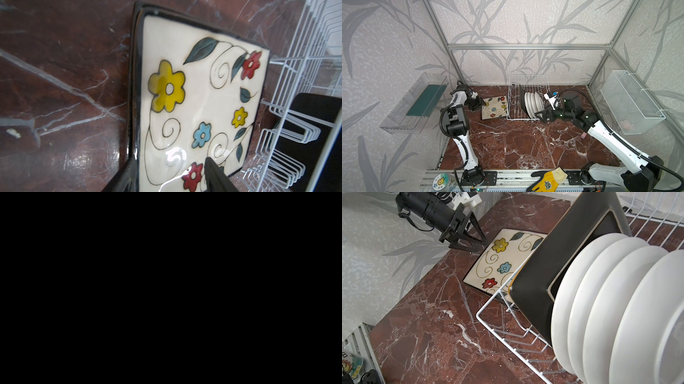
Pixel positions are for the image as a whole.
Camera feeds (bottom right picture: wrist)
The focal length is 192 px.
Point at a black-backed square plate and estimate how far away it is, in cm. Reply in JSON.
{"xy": [556, 258], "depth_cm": 22.5}
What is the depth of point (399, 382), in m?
0.489
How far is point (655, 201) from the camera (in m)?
0.447
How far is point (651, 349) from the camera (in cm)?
19.0
